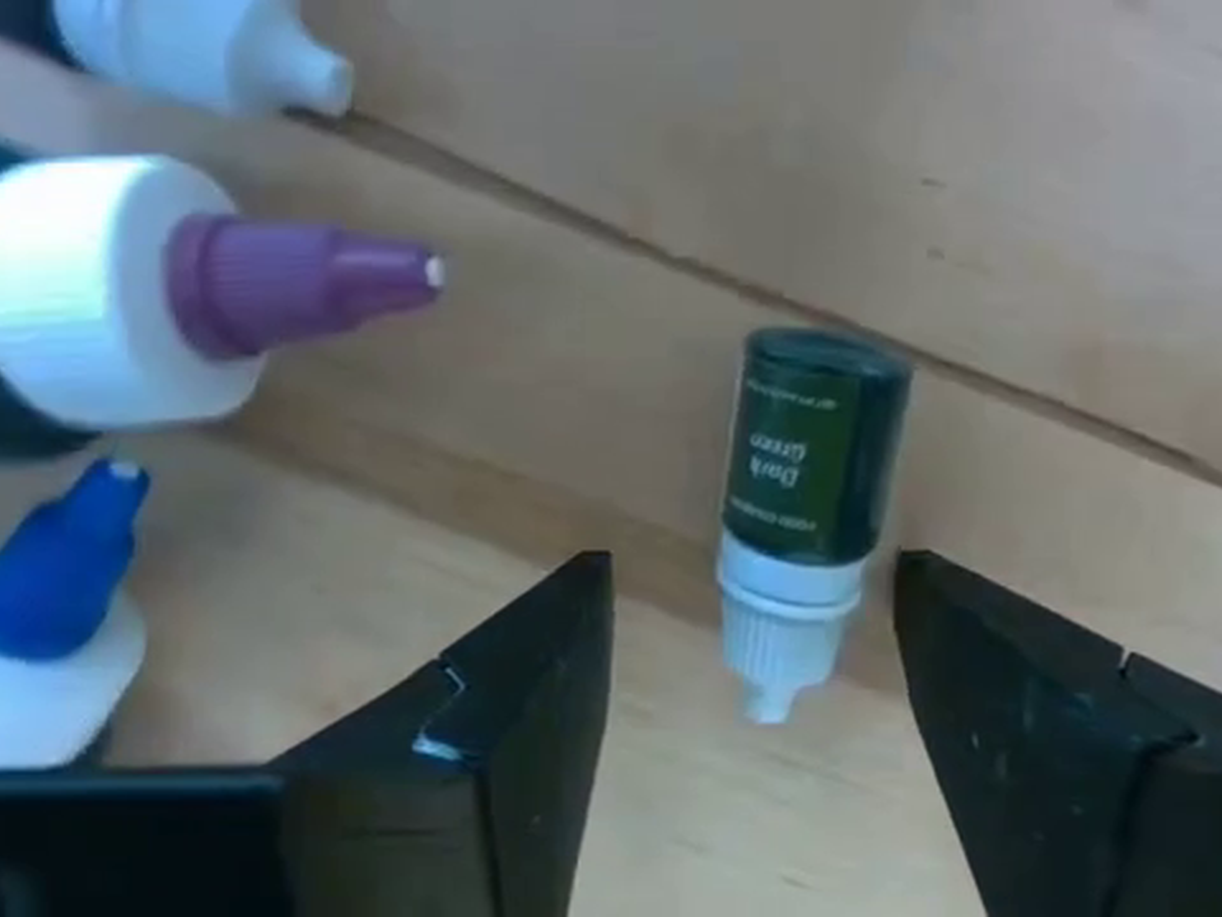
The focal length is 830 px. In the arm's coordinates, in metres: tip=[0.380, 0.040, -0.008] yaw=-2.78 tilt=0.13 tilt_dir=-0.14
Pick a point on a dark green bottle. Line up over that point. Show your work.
Dark green bottle: pixel (815, 459)
Going straight down, the gripper lands at: (776, 597)
Offset right in the picture ≈ 0.003 m
Offset up in the picture ≈ 0.023 m
Picture right, in the arm's axes = (cos(yaw), sin(yaw)) = (cos(-2.78), sin(-2.78)) = (-0.935, -0.354)
Picture up, in the arm's axes = (-sin(yaw), cos(yaw)) = (0.354, -0.935)
Move = offset right * picture right + offset up * picture up = 0.003 * (-0.935, -0.354) + 0.023 * (0.354, -0.935) = (0.005, -0.023) m
Target = tip + move = (0.380, 0.040) + (0.005, -0.023) = (0.385, 0.017) m
Distance to move = sqrt(0.005^2 + (-0.023)^2) = 0.024 m
Lined up to begin with (within 0.02 m)? 0.024 >= 0.02, so no
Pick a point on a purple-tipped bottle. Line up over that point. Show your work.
Purple-tipped bottle: pixel (110, 291)
Going straight down, the gripper lands at: (776, 597)
Offset right in the picture ≈ -0.064 m
Offset up in the picture ≈ 0.041 m
Picture right, in the arm's axes = (cos(yaw), sin(yaw)) = (cos(-2.78), sin(-2.78)) = (-0.935, -0.354)
Picture up, in the arm's axes = (-sin(yaw), cos(yaw)) = (0.354, -0.935)
Move = offset right * picture right + offset up * picture up = -0.064 * (-0.935, -0.354) + 0.041 * (0.354, -0.935) = (0.074, -0.016) m
Target = tip + move = (0.380, 0.040) + (0.074, -0.016) = (0.454, 0.024) m
Distance to move = sqrt(0.074^2 + (-0.016)^2) = 0.076 m
Lined up to begin with (within 0.02 m)? 0.076 >= 0.02, so no
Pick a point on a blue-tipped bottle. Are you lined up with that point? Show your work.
Blue-tipped bottle: pixel (36, 599)
Going straight down, the gripper lands at: (776, 597)
Offset right in the picture ≈ -0.082 m
Offset up in the picture ≈ 0.007 m
Picture right, in the arm's axes = (cos(yaw), sin(yaw)) = (cos(-2.78), sin(-2.78)) = (-0.935, -0.354)
Picture up, in the arm's axes = (-sin(yaw), cos(yaw)) = (0.354, -0.935)
Move = offset right * picture right + offset up * picture up = -0.082 * (-0.935, -0.354) + 0.007 * (0.354, -0.935) = (0.079, 0.022) m
Target = tip + move = (0.380, 0.040) + (0.079, 0.022) = (0.459, 0.062) m
Distance to move = sqrt(0.079^2 + 0.022^2) = 0.082 m
Lined up (within 0.02 m)? 0.082 >= 0.02, so no
